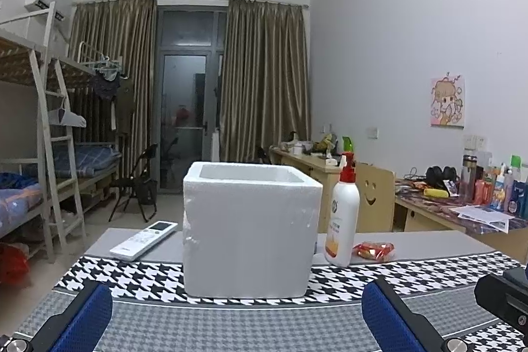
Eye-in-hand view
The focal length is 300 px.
Which of the white remote and the white foam box is the camera farther from? The white remote.
is the white foam box over 30 centimeters wide No.
What's the distance between the white foam box @ (251, 218) and the white remote @ (134, 247)? 24.5 centimeters.
